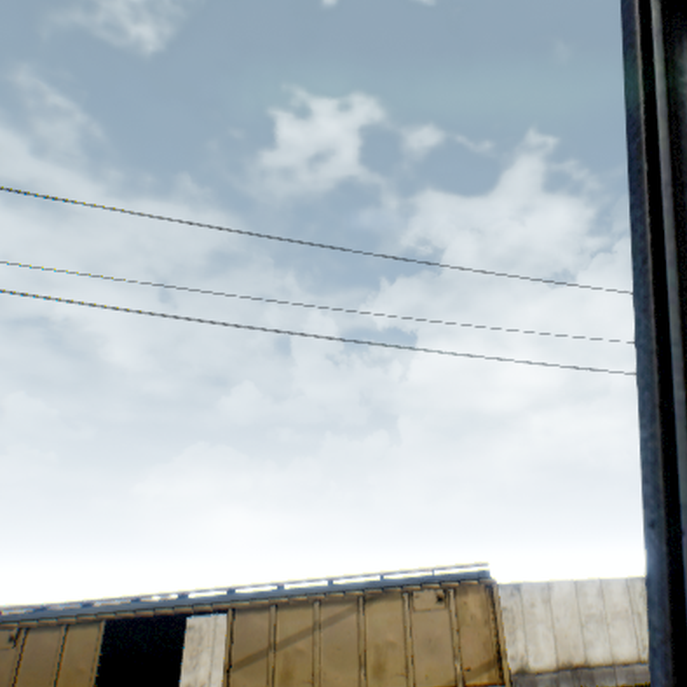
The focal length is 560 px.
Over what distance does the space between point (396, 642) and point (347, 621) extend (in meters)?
0.99

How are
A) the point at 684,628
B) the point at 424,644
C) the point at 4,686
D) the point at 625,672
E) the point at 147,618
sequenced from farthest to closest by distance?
the point at 625,672 → the point at 147,618 → the point at 4,686 → the point at 424,644 → the point at 684,628

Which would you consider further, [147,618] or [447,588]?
[147,618]

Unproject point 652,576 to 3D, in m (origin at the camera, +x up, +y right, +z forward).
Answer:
(-0.63, 0.86, 1.50)

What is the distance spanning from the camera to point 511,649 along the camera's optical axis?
20809 mm

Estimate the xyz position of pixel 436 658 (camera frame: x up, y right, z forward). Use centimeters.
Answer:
(-556, 176, 1040)

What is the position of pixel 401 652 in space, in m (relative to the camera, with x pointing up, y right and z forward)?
(-5.52, 1.16, 10.59)

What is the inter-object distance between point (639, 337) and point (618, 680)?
25.1 metres

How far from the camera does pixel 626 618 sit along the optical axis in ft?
72.0

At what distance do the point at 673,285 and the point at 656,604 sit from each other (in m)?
0.87

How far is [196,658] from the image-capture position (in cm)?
1908

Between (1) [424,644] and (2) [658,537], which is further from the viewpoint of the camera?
(1) [424,644]

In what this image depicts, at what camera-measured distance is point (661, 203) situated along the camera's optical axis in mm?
1508

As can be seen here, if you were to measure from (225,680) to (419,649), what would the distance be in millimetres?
3614

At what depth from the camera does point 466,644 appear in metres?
10.4

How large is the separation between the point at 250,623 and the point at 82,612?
3.71 m

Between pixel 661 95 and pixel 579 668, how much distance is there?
24.6 meters

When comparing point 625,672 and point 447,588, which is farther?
point 625,672

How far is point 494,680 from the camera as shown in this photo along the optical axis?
394 inches

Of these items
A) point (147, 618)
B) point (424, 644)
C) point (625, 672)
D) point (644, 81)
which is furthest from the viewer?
point (625, 672)

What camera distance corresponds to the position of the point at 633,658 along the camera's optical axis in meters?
21.5

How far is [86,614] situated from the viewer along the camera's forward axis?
40.9 feet

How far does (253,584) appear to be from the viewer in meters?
13.1
